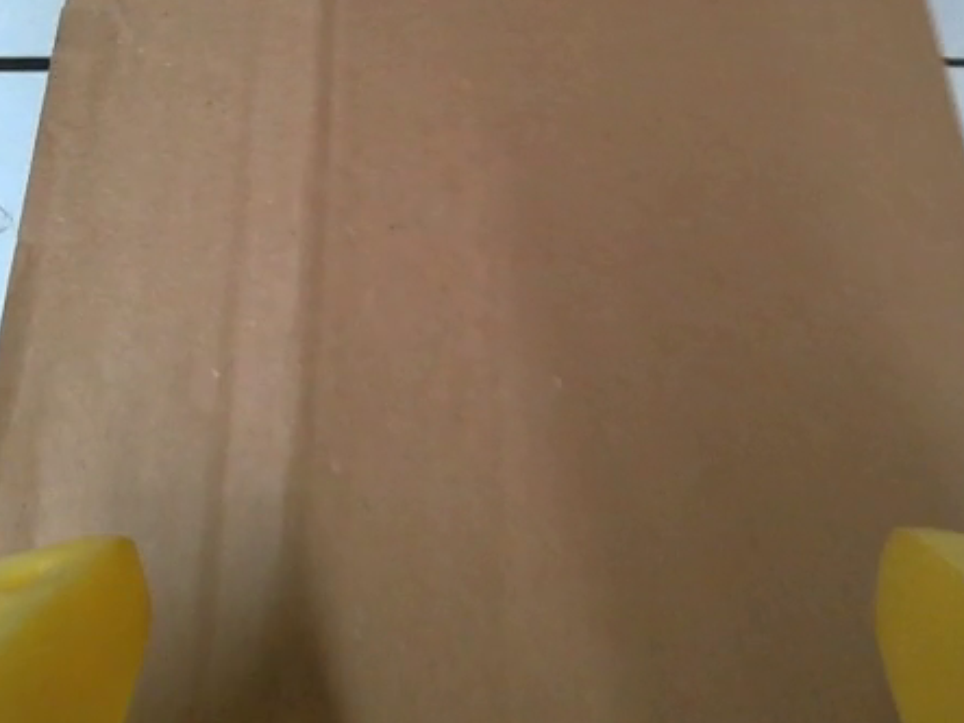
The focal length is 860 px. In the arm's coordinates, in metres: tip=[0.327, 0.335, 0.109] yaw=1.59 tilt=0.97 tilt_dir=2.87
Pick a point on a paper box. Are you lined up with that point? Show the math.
Paper box: at (558, 275)
Spot straight below the gripper: (395, 607)
Gap right in the image ≈ 0.028 m
Gap up in the image ≈ 0.058 m
Image right, in the arm's axes = (cos(yaw), sin(yaw)) = (cos(1.59), sin(1.59)) = (-0.019, 1.000)
Image up, in the arm's axes = (-sin(yaw), cos(yaw)) = (-1.000, -0.019)
Move = gap right × image right + gap up × image up = 0.028 × (-0.019, 1.000) + 0.058 × (-1.000, -0.019) = (-0.059, 0.027) m
New position = tip + move = (0.327, 0.335) + (-0.059, 0.027) = (0.268, 0.362) m
Distance to move = √((-0.059)² + 0.027²) = 0.065 m
Lined up (within 0.02 m)? 0.065 ≥ 0.02, so no
